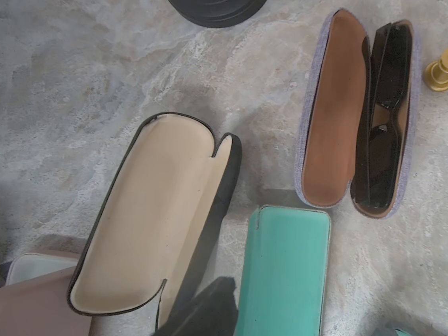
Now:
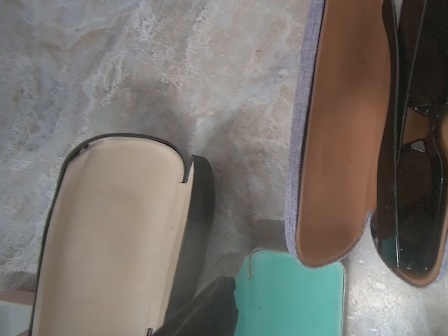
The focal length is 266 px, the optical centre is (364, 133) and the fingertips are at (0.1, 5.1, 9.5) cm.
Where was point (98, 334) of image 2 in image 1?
[123, 281]
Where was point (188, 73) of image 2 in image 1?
[225, 81]
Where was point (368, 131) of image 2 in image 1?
[351, 120]
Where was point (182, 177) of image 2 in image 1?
[212, 153]
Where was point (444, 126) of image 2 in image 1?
[398, 115]
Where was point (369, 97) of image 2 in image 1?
[351, 97]
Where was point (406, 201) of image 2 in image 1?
[376, 173]
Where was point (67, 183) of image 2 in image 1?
[136, 144]
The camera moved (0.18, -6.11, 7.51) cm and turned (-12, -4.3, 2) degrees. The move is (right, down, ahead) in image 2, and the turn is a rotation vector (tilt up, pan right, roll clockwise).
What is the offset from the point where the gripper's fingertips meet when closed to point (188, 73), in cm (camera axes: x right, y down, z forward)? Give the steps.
In image 1: (225, 81)
Lens distortion: small
With the camera's turn undone = (225, 81) rotated by (12, 4.3, -2) degrees = (239, 28)
Parallax in x = 239 - 188 = 51 px
Pixels from centre = 239 - 364 = -125 px
Depth = (focal length · move right - pixels from centre · move ahead) / parallax = (266 · 0.18 - (-125) · 7.51) / 51 = (47.88 - (-938.75)) / 51 = 986.63 / 51 = 19.3 cm
Right of the camera ≈ -12.7 cm
Down from the camera ≈ -4.1 cm
From the fingertips = (right, down, depth) - fingertips = (-12.7, -4.1, 19.3) - (0.1, 5.1, 9.5) = (-12.8, -9.2, 9.8) cm
Between the fingers? no
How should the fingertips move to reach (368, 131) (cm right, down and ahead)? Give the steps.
In image 1: (351, 120)
Lens distortion: small
With the camera's turn undone = (351, 120) rotated by (12, 4.3, -2) degrees = (369, 63)
Parallax in y = 63 - 131 = -68 px
Pixels from centre = 63 - 133 = -70 px
Depth = (focal length · move down - pixels from centre · move ahead) / parallax = (266 · (-6.11) - (-70) · 7.51) / (-68) = (-1625.26 - (-525.7)) / (-68) = -1099.56 / (-68) = 16.2 cm
Right of the camera = (x - centre x) · depth / focal length = (368 - 364) · 16.2 / 266 = 0.2 cm
Down from the camera = (y - centre y) · depth / focal length = (131 - 133) · 16.2 / 266 = -0.1 cm
From the fingertips = (right, down, depth) - fingertips = (0.2, -0.1, 16.2) - (0.1, 5.1, 9.5) = (0.1, -5.2, 6.7) cm
Between the fingers? no
